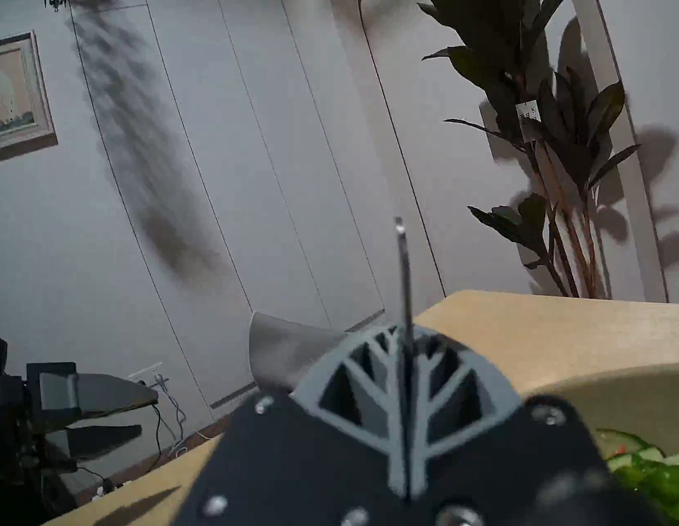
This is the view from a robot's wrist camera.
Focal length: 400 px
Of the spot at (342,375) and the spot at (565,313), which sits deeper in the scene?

My answer is the spot at (565,313).

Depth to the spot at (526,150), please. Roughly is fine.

Maybe 1.2 metres.

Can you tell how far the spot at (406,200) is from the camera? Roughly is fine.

2.3 metres.

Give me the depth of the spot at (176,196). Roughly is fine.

Roughly 2.2 metres from the viewpoint.

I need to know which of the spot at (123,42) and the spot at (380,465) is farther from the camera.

The spot at (123,42) is the more distant one.

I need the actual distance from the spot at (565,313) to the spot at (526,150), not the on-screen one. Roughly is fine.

Looks like 1.0 metres.

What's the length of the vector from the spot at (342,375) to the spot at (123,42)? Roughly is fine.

Approximately 2.5 metres.

